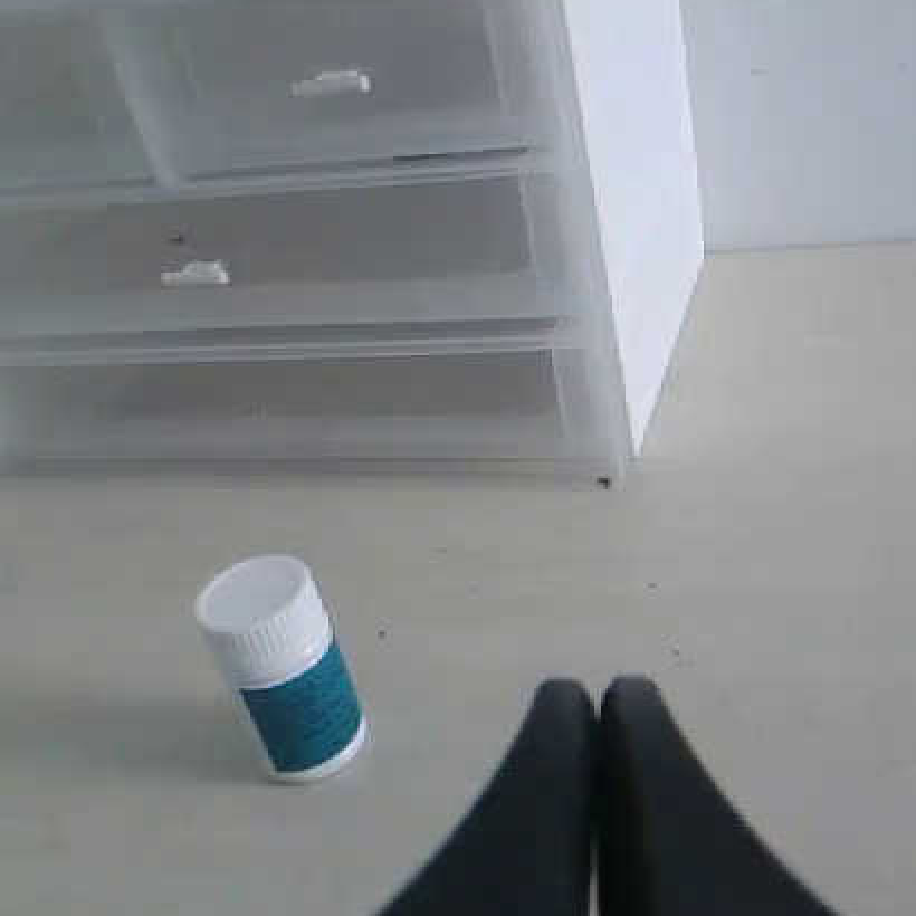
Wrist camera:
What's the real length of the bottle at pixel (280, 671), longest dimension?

77 millimetres

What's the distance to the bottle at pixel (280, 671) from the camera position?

344 millimetres

